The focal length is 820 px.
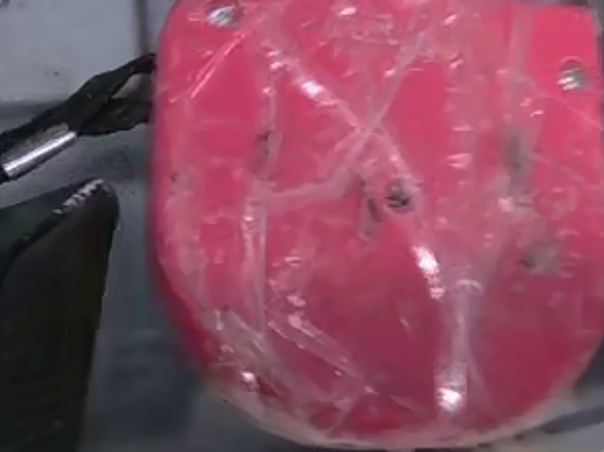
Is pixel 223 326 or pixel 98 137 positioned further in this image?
pixel 98 137

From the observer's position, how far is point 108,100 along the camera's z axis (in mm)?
104

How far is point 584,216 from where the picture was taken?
0.096 meters

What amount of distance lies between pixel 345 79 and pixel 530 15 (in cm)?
2.7

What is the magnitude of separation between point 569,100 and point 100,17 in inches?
2.43

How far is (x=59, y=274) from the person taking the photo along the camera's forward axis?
0.089 m

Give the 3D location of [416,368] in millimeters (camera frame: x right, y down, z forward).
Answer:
(12, 15, 89)

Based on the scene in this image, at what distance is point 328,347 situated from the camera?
0.289 ft

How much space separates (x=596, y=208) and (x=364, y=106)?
0.102 ft

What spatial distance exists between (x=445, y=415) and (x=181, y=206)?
0.037 meters

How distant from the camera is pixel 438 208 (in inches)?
3.58

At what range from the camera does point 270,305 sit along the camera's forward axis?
0.286 feet

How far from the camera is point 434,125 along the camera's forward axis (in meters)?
0.093

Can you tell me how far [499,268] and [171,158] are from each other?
0.039 m

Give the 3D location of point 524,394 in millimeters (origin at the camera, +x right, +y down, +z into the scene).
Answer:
(25, 19, 93)

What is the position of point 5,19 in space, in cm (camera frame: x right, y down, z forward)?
(-3.8, -2.7, 10.5)

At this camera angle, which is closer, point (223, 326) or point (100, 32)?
point (223, 326)

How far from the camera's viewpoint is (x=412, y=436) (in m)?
0.090

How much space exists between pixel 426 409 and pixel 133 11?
6.4 centimetres

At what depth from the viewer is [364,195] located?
0.090 meters
